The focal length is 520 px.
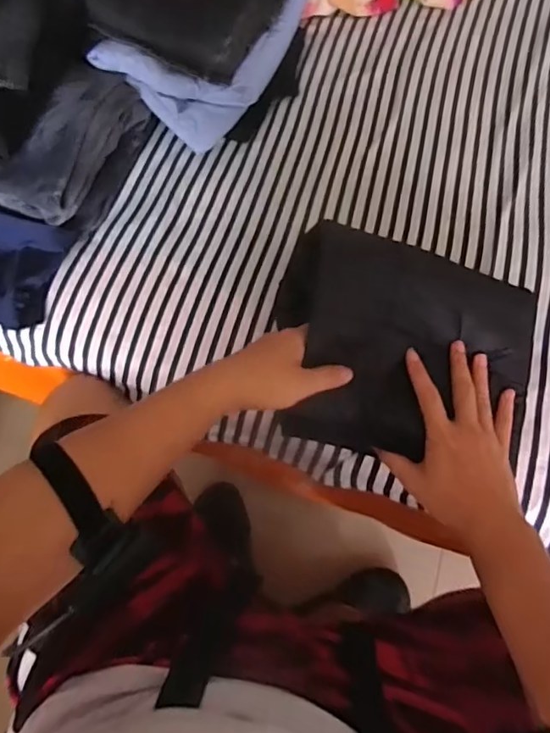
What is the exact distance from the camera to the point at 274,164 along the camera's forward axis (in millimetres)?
733

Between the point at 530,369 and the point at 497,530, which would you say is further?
the point at 530,369

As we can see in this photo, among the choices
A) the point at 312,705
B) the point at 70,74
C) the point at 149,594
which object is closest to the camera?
the point at 312,705

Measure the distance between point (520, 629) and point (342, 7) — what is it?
87.2cm

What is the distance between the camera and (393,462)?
1.811 feet

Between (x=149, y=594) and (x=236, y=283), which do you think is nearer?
(x=149, y=594)

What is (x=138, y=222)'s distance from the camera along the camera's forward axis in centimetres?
68.8

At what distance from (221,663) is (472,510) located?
23.9cm

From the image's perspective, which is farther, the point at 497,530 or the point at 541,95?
the point at 541,95

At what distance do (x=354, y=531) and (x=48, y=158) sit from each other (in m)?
0.796

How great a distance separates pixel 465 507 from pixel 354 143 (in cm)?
51.9

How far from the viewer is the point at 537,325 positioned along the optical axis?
0.659 m

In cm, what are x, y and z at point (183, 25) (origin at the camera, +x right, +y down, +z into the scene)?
(-11.4, -42.6, 57.3)

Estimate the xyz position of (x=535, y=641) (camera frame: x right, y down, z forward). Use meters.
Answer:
(0.183, 0.185, 0.434)

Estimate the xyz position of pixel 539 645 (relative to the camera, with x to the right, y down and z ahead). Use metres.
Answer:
(0.184, 0.186, 0.431)

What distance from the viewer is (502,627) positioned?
1.484 ft

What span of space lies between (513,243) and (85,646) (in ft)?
2.114

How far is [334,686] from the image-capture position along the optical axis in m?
0.478

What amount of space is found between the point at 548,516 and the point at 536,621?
7.91 inches

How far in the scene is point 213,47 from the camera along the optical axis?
0.597m

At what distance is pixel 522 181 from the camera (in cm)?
71.7

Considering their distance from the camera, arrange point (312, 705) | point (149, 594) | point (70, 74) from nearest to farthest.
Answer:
point (312, 705)
point (149, 594)
point (70, 74)

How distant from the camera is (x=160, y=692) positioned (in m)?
0.435
